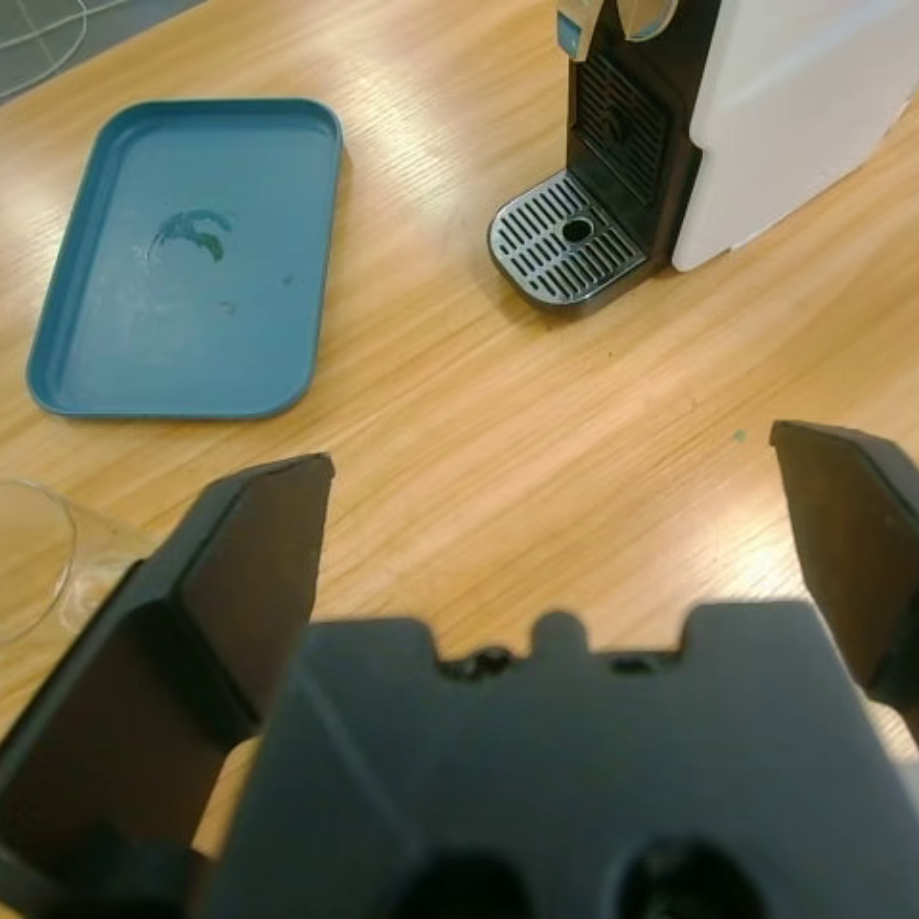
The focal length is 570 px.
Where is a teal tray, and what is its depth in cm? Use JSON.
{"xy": [190, 259], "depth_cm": 36.6}
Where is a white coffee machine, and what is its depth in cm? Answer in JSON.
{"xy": [782, 106], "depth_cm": 27.1}
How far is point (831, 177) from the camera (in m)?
0.375
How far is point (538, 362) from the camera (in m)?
0.351
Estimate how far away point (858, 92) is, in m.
0.303
